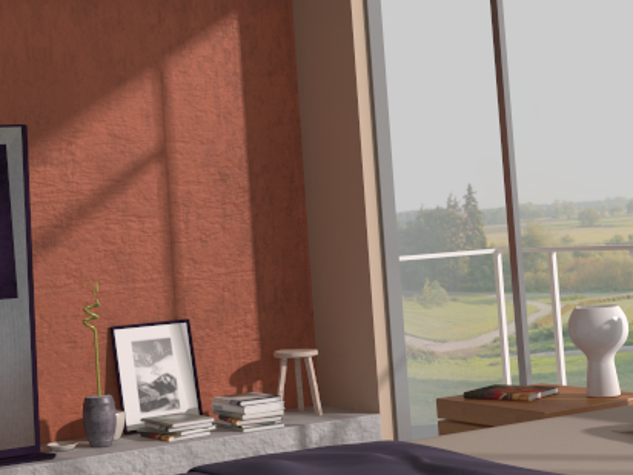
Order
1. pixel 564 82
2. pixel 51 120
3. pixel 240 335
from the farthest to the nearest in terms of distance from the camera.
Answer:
pixel 564 82, pixel 240 335, pixel 51 120

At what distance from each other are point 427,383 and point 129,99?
57.6 ft

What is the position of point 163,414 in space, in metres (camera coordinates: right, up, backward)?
(-0.80, -0.92, -7.14)

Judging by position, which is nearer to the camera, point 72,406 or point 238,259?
point 72,406

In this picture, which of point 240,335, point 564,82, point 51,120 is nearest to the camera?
point 51,120

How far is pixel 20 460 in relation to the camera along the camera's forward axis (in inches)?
249

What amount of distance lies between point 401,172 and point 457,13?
2.97 m

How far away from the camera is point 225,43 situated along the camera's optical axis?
751 centimetres

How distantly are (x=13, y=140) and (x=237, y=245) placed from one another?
5.20ft

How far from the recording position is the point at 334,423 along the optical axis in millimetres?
7143

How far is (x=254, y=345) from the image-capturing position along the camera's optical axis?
757 cm

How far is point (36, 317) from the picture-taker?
22.5 feet

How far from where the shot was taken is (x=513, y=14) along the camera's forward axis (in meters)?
23.9

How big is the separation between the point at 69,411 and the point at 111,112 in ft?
5.12

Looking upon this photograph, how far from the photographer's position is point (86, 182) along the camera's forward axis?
23.1 ft

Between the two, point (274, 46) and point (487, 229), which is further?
point (487, 229)

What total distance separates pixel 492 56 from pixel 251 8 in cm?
1682

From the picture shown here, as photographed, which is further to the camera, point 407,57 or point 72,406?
point 407,57

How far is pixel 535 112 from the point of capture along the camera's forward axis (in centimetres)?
2390

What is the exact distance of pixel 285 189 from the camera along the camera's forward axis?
303 inches

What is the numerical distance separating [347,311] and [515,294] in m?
1.21

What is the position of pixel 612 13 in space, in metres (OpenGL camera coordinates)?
(5.08, 3.87, -23.73)

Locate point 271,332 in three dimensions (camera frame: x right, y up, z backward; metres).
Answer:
(-0.26, -0.53, -7.63)
